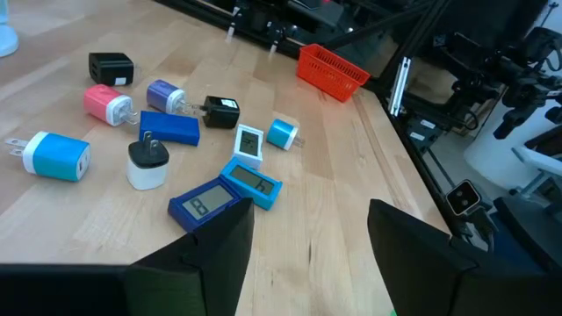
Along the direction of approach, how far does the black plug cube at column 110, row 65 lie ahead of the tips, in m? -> 0.256 m
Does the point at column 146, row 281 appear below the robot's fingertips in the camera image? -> yes
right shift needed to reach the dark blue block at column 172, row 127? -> no
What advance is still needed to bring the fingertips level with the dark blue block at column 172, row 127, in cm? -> 21.1 cm
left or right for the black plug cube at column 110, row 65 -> left
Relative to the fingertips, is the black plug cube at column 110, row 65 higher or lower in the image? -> higher
